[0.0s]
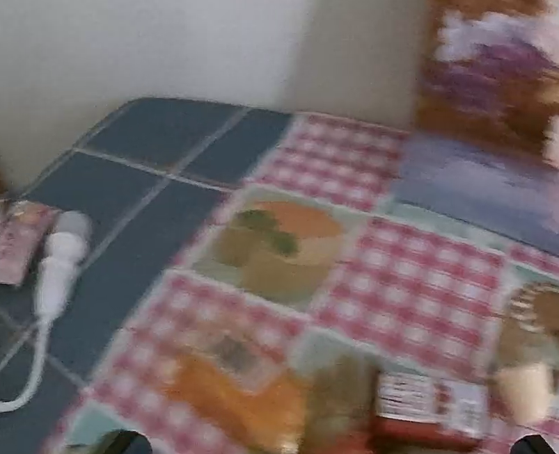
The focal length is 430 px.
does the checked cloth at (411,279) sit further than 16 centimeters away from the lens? yes
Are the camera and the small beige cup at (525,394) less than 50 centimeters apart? yes
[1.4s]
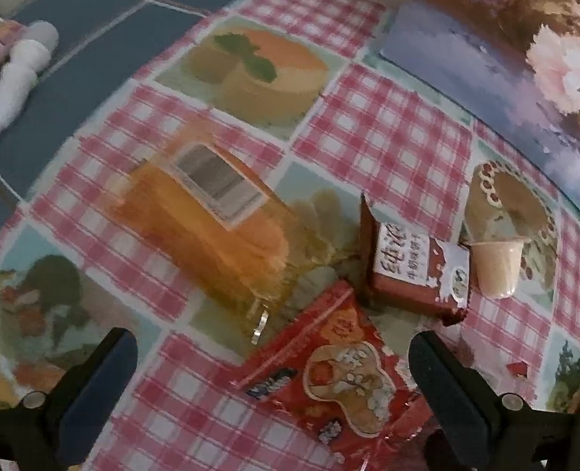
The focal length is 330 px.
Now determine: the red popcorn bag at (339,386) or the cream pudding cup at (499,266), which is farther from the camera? the cream pudding cup
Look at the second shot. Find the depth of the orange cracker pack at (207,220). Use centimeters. about 13.6 centimeters
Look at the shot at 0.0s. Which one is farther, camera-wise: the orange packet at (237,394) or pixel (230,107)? pixel (230,107)
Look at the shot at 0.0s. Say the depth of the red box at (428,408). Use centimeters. about 22.3 centimeters
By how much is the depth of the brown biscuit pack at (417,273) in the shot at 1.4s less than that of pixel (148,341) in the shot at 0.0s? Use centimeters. 14.8 centimeters
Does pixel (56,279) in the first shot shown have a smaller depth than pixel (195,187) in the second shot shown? no
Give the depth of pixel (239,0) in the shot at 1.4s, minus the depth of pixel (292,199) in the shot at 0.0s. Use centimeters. -13.4 centimeters
